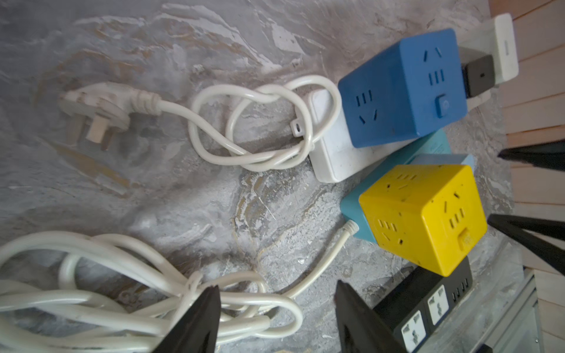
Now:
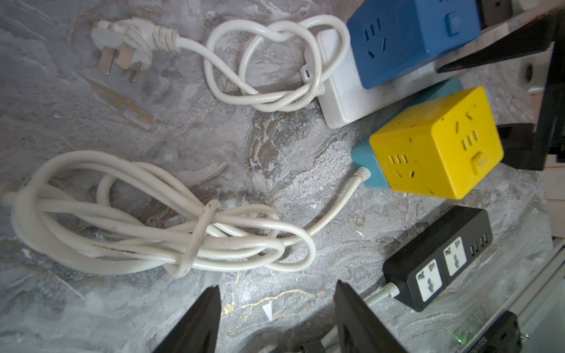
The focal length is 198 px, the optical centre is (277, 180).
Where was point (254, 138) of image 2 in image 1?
[241, 196]
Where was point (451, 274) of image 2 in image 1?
[434, 322]
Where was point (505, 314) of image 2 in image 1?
[482, 348]
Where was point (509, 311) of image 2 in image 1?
[485, 345]
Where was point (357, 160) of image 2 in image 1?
[346, 212]
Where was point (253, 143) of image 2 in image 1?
[240, 202]
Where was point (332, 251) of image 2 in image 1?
[319, 306]
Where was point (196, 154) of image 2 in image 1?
[176, 218]
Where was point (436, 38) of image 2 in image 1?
[427, 120]
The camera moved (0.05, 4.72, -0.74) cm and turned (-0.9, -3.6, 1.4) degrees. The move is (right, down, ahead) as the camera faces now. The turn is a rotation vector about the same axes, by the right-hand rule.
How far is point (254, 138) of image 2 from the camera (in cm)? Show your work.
Match in image 1: (241, 196)
Lens distortion: small
Corrected for the turn = (241, 196) rotated by (0.9, 3.6, -1.4) degrees = (254, 193)
Disparity in y = 193 − 138 = 55 px
Pixels from centre = 193 − 180 = 13 px
Depth = (focal length × move down − pixels from centre × move ahead) / disparity = (198 × 4.72 − 13 × (-0.74)) / 55 = (934.56 − (-9.62)) / 55 = 944.18 / 55 = 17.2 cm
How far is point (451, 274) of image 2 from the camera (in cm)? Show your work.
Match in image 1: (434, 322)
Lens distortion: small, but non-square pixels can throw off triangulation
Depth by eye ≈ 23.3 cm
